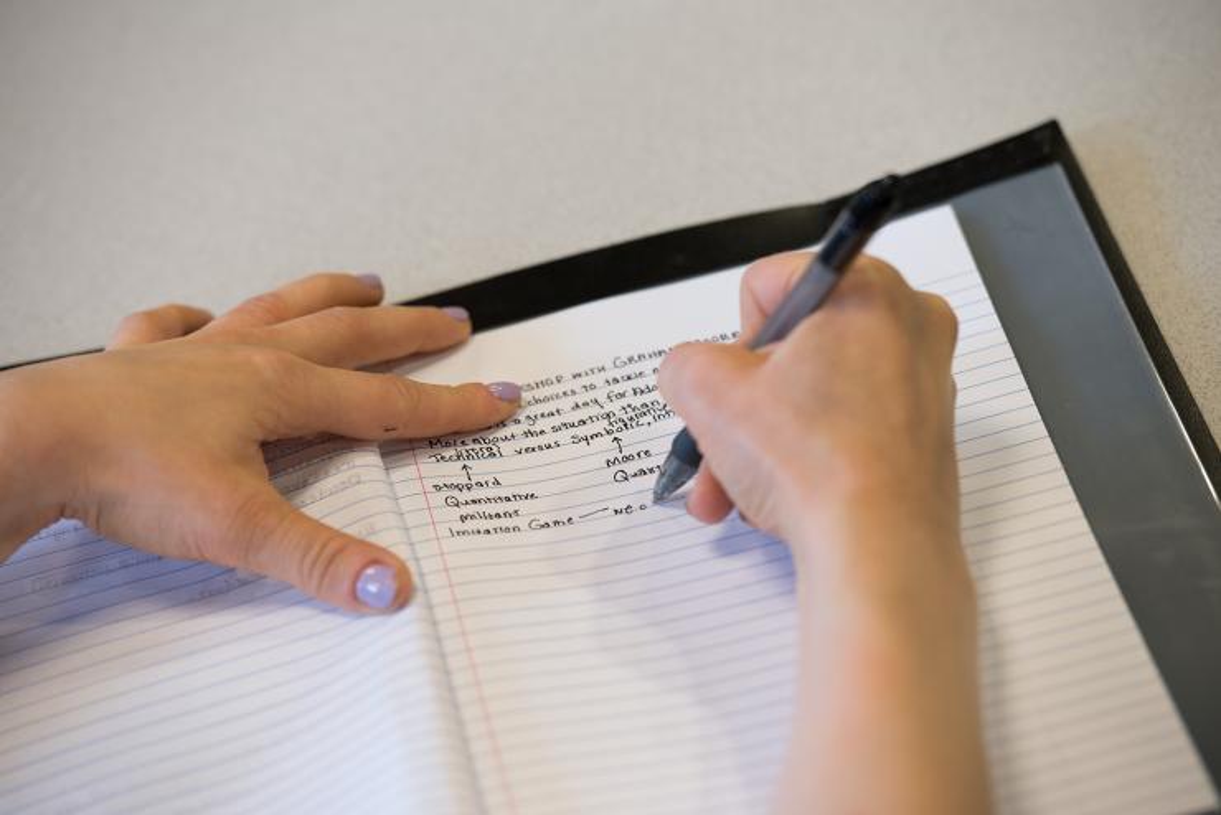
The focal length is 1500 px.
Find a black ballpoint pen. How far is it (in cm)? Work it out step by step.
Location: (799, 304)
Edge pixels: (654, 502), (895, 175)
Apparent size = √((895 − 654)² + (502 − 175)²) = 406 px
True size ≈ 13.0 cm
Depth = focal length × true size / apparent size = 1500 × 13.0 / 406 = 48.0 cm
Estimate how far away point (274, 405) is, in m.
0.565
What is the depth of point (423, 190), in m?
0.714
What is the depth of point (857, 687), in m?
0.460
